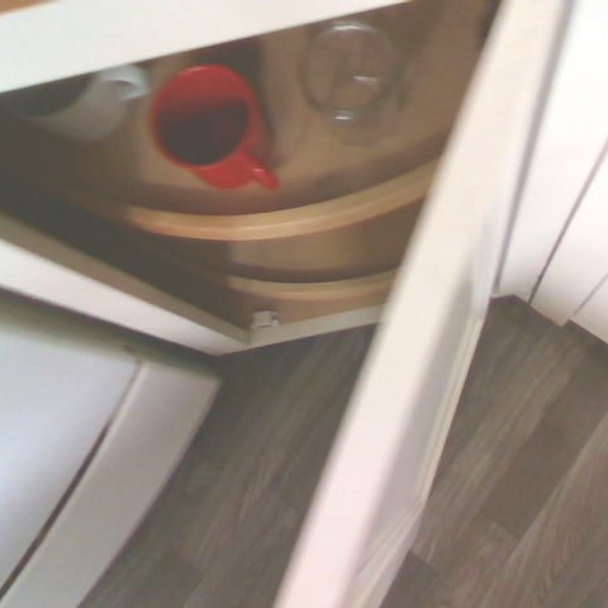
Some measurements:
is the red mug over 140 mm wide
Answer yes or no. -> No
